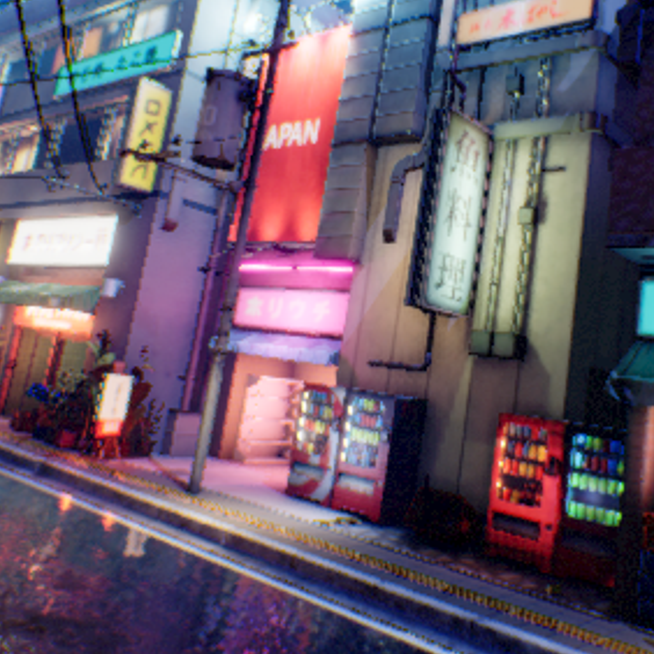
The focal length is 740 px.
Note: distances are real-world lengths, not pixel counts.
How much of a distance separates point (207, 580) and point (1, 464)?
753 centimetres

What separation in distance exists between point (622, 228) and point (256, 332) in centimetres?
1071

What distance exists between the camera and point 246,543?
10.6m

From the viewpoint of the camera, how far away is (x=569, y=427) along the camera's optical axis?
10435 millimetres

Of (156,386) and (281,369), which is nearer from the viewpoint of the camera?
(156,386)

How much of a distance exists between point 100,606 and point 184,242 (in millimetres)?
11002

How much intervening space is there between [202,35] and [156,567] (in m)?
12.8

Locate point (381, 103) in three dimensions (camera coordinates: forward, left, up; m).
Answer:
(14.68, -1.15, 4.61)

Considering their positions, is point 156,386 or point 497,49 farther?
point 156,386

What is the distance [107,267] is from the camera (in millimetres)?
18287

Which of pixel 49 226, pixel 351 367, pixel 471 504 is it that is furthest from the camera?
pixel 49 226

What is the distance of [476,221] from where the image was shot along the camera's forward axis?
1268 centimetres

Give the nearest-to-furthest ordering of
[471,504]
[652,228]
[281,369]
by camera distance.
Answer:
[652,228]
[471,504]
[281,369]

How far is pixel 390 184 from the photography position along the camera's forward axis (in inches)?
575

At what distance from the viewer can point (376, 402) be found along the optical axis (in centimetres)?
1323

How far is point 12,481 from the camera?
1372cm

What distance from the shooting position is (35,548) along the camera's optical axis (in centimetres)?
975

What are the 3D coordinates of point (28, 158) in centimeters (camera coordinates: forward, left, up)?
(2402, 910, 540)

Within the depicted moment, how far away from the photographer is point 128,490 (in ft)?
42.4

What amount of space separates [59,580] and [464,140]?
339 inches

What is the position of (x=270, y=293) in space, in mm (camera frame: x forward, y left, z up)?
(17534, 1214, 882)

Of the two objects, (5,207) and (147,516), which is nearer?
(147,516)

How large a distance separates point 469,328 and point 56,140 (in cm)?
1449
